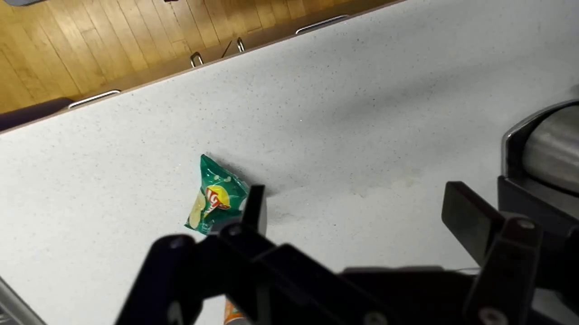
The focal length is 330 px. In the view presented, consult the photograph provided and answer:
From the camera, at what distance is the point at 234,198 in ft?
1.637

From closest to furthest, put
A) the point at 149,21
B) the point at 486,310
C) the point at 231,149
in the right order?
the point at 486,310 → the point at 231,149 → the point at 149,21

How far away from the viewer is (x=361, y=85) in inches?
20.43

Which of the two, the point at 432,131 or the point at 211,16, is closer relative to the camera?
the point at 432,131

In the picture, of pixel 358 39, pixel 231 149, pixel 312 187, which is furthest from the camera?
pixel 312 187

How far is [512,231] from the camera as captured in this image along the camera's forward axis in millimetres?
107

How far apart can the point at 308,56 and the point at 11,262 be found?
24.64 inches

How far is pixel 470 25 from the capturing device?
49.8 centimetres

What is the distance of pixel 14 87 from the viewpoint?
129.5 centimetres

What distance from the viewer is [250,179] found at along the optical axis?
568mm

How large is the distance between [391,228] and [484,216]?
0.547 meters

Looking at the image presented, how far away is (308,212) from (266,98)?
8.96 inches

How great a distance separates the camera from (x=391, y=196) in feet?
2.011

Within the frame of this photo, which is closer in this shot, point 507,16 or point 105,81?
point 507,16

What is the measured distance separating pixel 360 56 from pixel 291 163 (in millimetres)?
203

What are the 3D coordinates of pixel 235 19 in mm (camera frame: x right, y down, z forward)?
(-217, -536, 1265)

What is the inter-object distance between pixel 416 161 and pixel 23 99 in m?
1.501

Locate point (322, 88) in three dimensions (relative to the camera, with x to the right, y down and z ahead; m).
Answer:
(0.046, -0.110, 0.514)

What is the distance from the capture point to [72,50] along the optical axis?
49.61 inches

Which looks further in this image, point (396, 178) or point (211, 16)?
point (211, 16)

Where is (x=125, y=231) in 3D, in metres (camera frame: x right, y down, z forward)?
(-0.295, 0.129, 0.584)

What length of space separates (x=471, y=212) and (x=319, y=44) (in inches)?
15.81

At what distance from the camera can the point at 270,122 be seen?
0.528m
